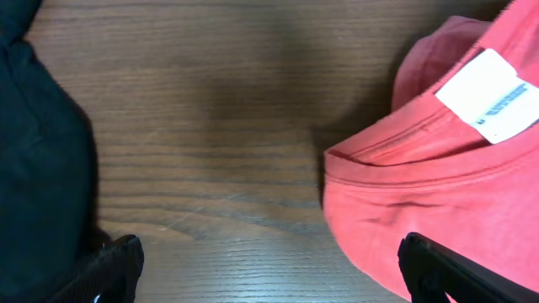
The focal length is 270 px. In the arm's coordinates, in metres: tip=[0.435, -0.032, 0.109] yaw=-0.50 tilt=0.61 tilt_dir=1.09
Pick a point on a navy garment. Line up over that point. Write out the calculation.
Navy garment: at (47, 164)
Where the gripper would land: (272, 218)
Gap right in the picture ≈ -0.172 m
Gap up in the picture ≈ 0.039 m
Picture right, in the arm's axes = (cos(yaw), sin(yaw)) = (cos(-0.50), sin(-0.50)) = (0.878, -0.479)
Picture up, in the arm's axes = (-sin(yaw), cos(yaw)) = (0.479, 0.878)
Move = gap right × picture right + gap up × picture up = -0.172 × (0.878, -0.479) + 0.039 × (0.479, 0.878) = (-0.132, 0.117) m
New position = tip + move = (0.435, -0.032) + (-0.132, 0.117) = (0.303, 0.085) m
Length of the move = √((-0.132)² + 0.117²) = 0.176 m
Lined up to begin with (within 0.02 m)? 0.176 ≥ 0.02, so no
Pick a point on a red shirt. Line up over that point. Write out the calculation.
Red shirt: at (422, 179)
Where the gripper would land: (272, 218)
Gap right in the picture ≈ 0.105 m
Gap up in the picture ≈ 0.030 m
Picture right, in the arm's axes = (cos(yaw), sin(yaw)) = (cos(-0.50), sin(-0.50)) = (0.878, -0.479)
Picture up, in the arm's axes = (-sin(yaw), cos(yaw)) = (0.479, 0.878)
Move = gap right × picture right + gap up × picture up = 0.105 × (0.878, -0.479) + 0.030 × (0.479, 0.878) = (0.107, -0.024) m
New position = tip + move = (0.435, -0.032) + (0.107, -0.024) = (0.542, -0.056) m
Length of the move = √(0.107² + (-0.024)²) = 0.110 m
Lined up to begin with (within 0.02 m)? 0.110 ≥ 0.02, so no
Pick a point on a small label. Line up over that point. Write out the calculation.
Small label: at (491, 98)
Where the gripper would land: (272, 218)
Gap right in the picture ≈ 0.119 m
Gap up in the picture ≈ 0.072 m
Picture right, in the arm's axes = (cos(yaw), sin(yaw)) = (cos(-0.50), sin(-0.50)) = (0.878, -0.479)
Picture up, in the arm's axes = (-sin(yaw), cos(yaw)) = (0.479, 0.878)
Move = gap right × picture right + gap up × picture up = 0.119 × (0.878, -0.479) + 0.072 × (0.479, 0.878) = (0.139, 0.006) m
New position = tip + move = (0.435, -0.032) + (0.139, 0.006) = (0.574, -0.026) m
Length of the move = √(0.139² + 0.006²) = 0.139 m
Lined up to begin with (within 0.02 m)? 0.139 ≥ 0.02, so no
